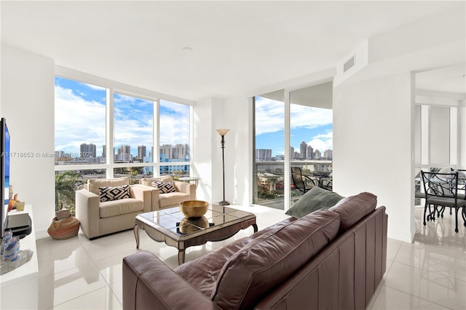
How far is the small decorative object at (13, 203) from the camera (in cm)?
252.1
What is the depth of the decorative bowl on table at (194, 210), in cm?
244.3
